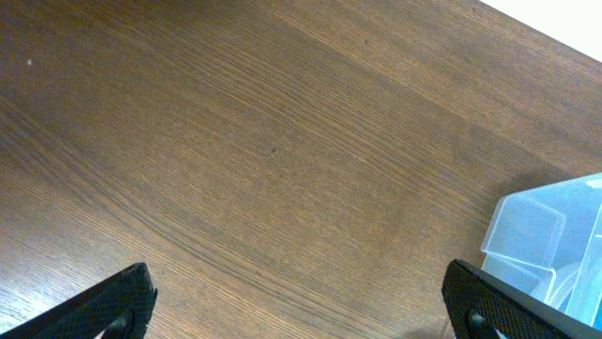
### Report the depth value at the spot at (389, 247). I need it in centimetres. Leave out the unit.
31.8

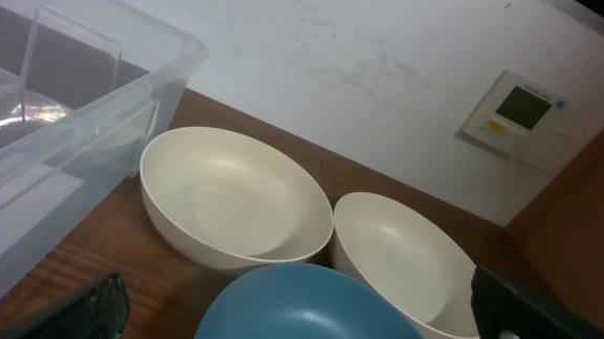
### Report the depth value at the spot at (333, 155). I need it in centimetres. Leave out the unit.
64.4

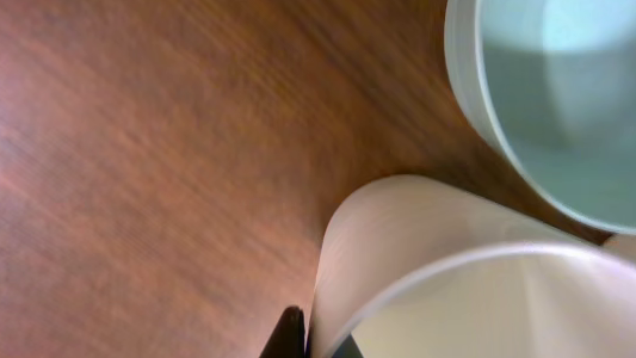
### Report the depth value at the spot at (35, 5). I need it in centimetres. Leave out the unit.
12.0

